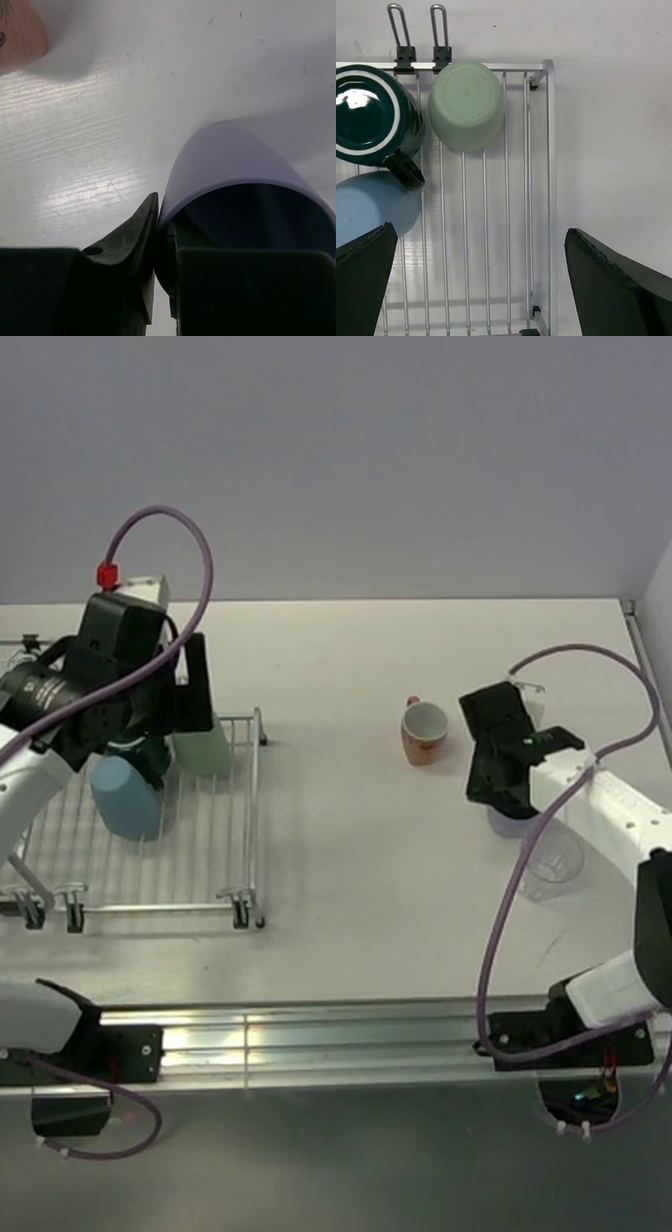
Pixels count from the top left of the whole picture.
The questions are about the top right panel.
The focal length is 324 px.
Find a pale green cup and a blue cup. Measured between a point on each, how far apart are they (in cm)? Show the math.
Pale green cup: pixel (467, 105), depth ≈ 25.0 cm
Blue cup: pixel (365, 220), depth ≈ 24.9 cm
Offset in the image plane ≈ 11.9 cm
Depth offset = 25.0 − 24.9 = 0.1 cm
Distance = √(offset in the image plane² + depth offset²) = √(11.9² + 0.1²) = 11.9 cm
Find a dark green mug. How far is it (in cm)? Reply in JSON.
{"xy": [362, 109], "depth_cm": 26.3}
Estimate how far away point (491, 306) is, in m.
0.42
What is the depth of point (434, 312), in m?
0.42
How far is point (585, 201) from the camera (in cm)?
42.5
